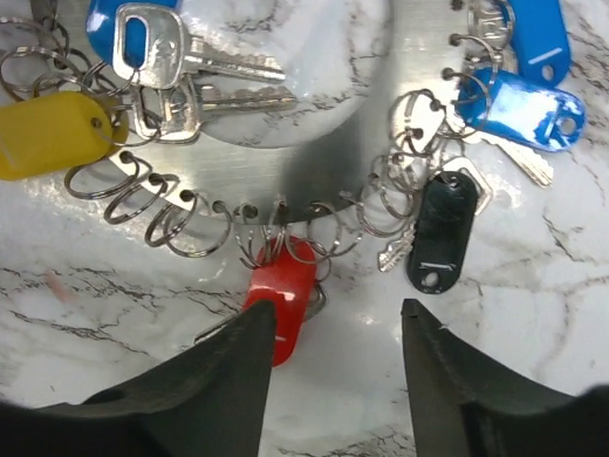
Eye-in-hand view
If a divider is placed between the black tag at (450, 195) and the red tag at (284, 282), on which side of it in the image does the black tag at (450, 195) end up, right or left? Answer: Right
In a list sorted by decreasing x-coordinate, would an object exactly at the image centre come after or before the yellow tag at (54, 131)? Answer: Before
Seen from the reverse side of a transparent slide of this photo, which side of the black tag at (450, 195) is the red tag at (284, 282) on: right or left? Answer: Right
